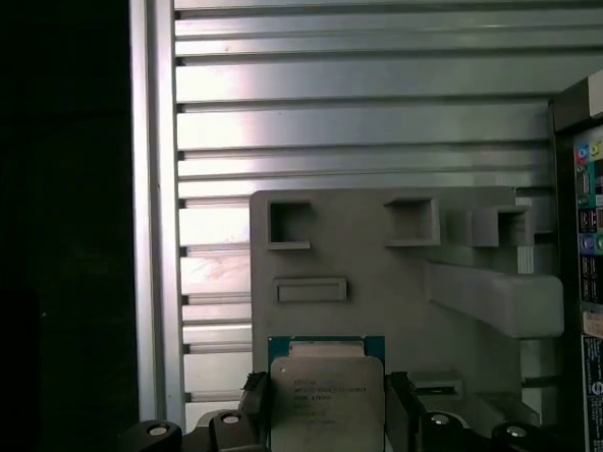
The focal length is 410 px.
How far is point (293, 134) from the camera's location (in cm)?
33.6

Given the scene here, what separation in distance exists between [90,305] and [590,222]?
1.218m

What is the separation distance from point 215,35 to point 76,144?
1.005 m

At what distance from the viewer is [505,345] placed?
326 mm

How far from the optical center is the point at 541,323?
18.6 cm

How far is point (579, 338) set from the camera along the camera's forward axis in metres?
0.315

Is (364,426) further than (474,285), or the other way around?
(474,285)

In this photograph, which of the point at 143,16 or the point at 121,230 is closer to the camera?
the point at 143,16

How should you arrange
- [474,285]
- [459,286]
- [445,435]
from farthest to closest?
[459,286] > [474,285] > [445,435]

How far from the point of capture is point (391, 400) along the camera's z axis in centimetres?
14.0

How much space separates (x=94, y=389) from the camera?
1.154 metres

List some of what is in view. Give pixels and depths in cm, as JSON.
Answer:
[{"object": "grey tray", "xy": [386, 276], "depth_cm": 32.6}, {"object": "cpu", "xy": [327, 417], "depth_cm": 14.8}]

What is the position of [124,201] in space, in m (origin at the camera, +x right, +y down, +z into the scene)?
(-0.509, -0.072, 1.162)

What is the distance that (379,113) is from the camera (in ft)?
1.105

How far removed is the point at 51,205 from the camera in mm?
1164

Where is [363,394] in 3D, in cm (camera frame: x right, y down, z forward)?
(2.3, 6.3, 14.9)

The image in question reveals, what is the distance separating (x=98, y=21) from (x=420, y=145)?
3.905 ft

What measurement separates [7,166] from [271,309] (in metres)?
1.202
